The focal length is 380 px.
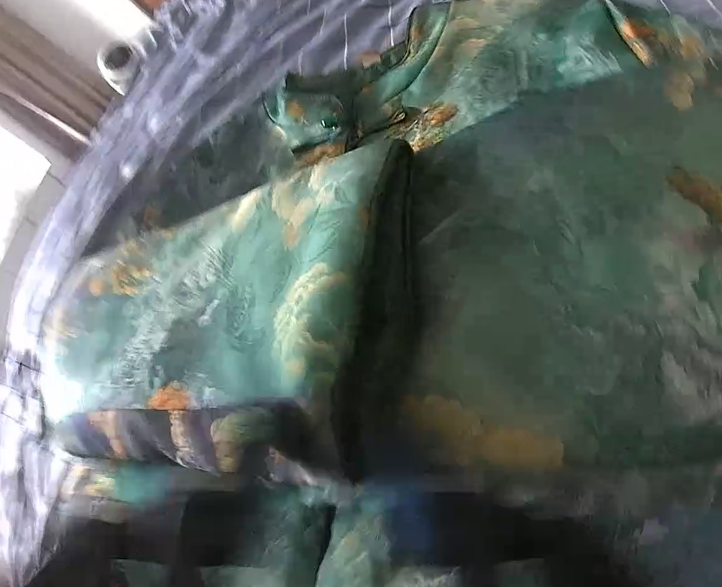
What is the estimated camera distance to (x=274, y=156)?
0.826ft

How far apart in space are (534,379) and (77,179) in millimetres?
1018

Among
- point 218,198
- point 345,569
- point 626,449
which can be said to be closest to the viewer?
point 626,449

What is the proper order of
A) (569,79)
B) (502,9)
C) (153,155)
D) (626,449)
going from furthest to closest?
(153,155) → (502,9) → (569,79) → (626,449)

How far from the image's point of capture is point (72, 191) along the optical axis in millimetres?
691

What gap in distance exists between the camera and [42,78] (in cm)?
134.9

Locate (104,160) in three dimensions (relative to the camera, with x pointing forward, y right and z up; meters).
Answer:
(0.647, -0.534, 0.290)

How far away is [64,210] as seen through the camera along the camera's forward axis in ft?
2.12

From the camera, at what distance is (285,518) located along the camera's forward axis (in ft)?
0.44

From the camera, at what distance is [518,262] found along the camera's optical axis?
11.9 centimetres

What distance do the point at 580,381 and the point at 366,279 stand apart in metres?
0.07

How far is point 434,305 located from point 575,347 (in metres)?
0.05

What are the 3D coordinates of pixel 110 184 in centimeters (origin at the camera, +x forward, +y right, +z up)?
(52.3, -41.0, 18.6)

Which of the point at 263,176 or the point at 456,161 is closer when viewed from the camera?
the point at 456,161

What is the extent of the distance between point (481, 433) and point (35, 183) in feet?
8.03

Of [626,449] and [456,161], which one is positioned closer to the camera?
[626,449]

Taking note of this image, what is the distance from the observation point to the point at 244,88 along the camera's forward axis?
1.245 feet

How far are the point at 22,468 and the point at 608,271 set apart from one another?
61.8 centimetres

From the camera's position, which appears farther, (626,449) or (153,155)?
(153,155)

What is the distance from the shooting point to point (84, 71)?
1.60 metres

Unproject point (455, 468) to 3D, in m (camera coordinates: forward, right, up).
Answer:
(0.105, 0.029, -0.052)

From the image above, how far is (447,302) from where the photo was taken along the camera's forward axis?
0.414 ft

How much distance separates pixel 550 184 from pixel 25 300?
2.830 ft
